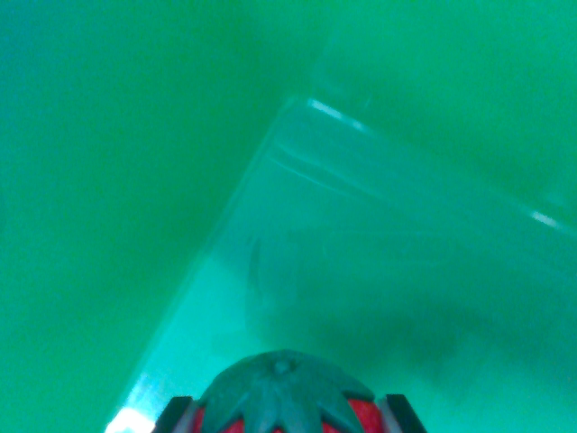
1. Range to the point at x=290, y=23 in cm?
15.9 centimeters
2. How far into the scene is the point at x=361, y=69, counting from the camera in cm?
17.4 centimeters
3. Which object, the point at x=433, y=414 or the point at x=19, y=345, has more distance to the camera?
the point at x=433, y=414
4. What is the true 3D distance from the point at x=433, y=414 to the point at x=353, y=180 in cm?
8.5 centimeters
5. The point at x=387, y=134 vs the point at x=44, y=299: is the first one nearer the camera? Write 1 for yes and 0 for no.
0
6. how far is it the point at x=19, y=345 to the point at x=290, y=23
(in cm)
11.1 centimeters
